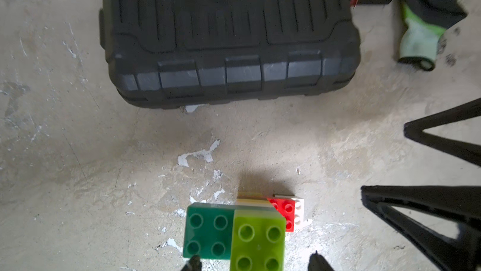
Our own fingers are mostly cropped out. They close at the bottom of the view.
The approach depth from the fingertips to the giraffe @ (x=247, y=238) is about 1.8 cm.
The side-to-side move that centers the gripper on the giraffe @ (x=247, y=238) is 0.7 cm to the left.
